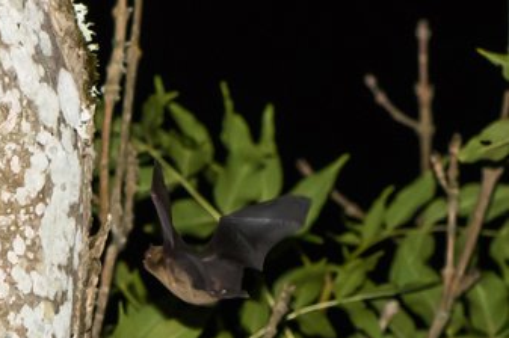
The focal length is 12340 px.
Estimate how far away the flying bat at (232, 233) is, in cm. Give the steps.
Edges: (150, 186), (305, 221)
Actual size ≈ 9.7 cm
Apparent size = √((305 - 150)² + (221 - 186)²) = 159 px
Depth = focal length · actual size / apparent size = 12340 · 9.7 / 159 = 752.8 cm
